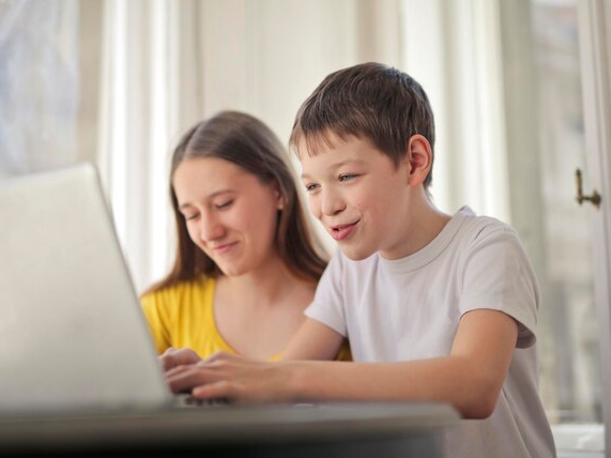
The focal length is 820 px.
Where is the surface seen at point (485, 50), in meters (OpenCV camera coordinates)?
(0.40, -0.40, 1.85)

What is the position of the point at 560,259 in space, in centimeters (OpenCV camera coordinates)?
(54, 7, 176)

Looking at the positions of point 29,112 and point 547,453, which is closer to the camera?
point 547,453

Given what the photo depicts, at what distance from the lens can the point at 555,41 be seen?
176 centimetres

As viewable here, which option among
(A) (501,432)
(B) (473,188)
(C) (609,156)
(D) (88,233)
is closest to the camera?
(D) (88,233)

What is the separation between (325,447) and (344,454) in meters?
0.01

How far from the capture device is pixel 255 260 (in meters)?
1.51

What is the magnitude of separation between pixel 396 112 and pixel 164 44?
1026 mm

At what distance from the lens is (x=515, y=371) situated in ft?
3.85

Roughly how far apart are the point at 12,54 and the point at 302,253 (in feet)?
2.65

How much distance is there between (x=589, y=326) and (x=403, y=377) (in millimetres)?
1040

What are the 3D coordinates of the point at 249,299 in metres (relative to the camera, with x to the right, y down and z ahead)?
(-0.10, 0.13, 1.55)

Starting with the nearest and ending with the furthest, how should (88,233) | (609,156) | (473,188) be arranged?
(88,233), (609,156), (473,188)

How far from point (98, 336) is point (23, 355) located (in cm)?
7

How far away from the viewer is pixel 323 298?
1341mm

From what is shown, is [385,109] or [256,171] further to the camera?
[256,171]

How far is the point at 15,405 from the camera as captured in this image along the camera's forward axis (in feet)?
1.99

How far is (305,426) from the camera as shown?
1.28 feet

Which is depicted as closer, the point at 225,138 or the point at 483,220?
the point at 483,220

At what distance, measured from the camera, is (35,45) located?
6.07 ft

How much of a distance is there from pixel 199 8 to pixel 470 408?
59.4 inches

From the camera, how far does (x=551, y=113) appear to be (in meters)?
1.79

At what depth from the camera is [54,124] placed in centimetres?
186
